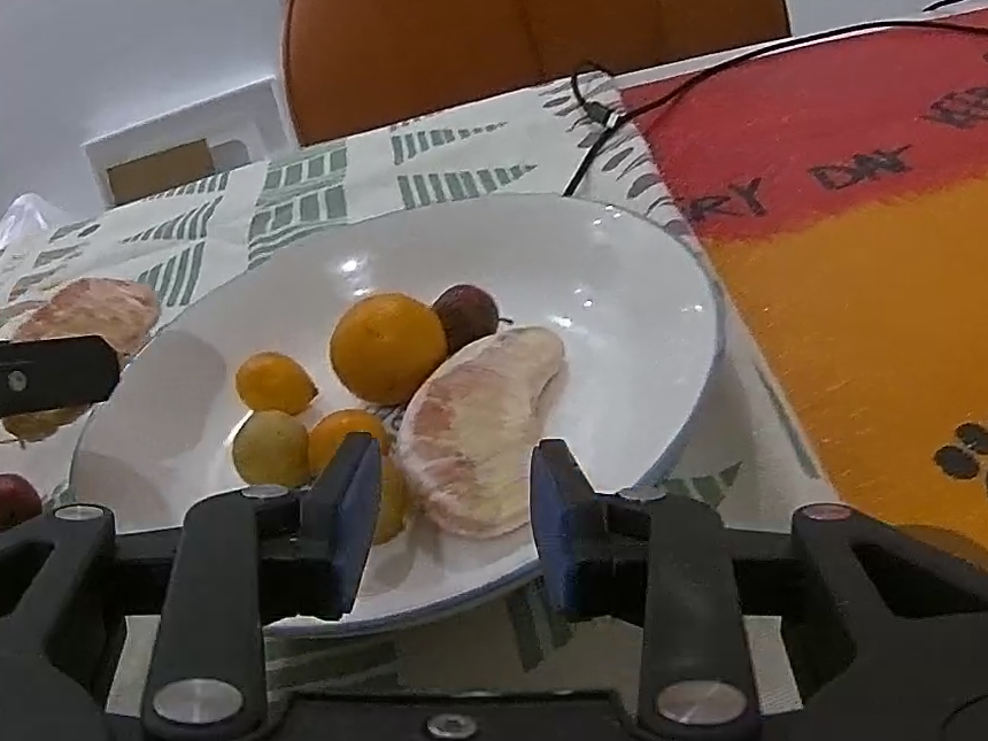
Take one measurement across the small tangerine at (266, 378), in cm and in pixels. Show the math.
Physical size ≈ 2.7 cm
Edge pixels: (247, 359), (300, 413)
Size in pixels = √((300 - 247)² + (413 - 359)²) = 76 px
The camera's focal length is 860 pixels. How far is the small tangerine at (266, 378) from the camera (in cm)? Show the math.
Depth = focal length × physical size / size in pixels = 860 × 2.7 / 76 = 30.6 cm
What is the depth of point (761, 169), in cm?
39.0
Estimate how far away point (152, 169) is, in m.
1.759
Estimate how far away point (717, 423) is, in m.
0.232
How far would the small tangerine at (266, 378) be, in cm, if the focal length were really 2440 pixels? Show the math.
Depth = focal length × physical size / size in pixels = 2440 × 2.7 / 76 = 86.7 cm
